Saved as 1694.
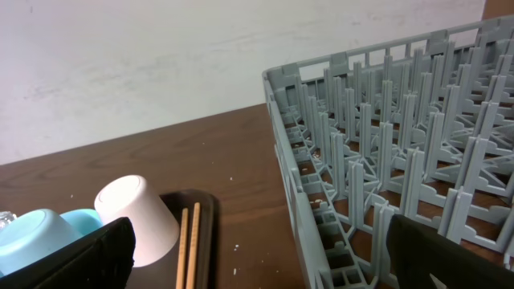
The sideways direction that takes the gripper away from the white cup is right.
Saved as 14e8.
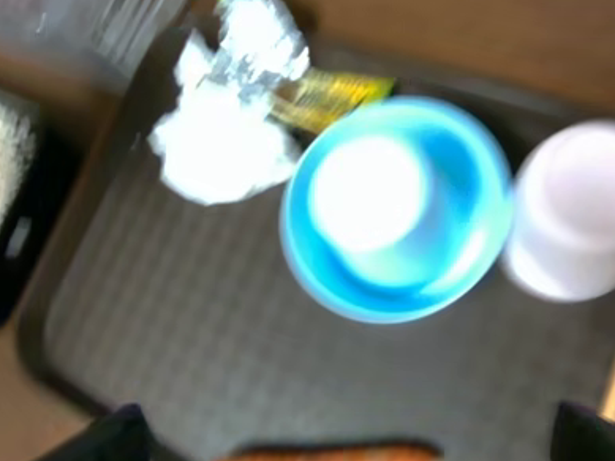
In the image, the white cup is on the right.
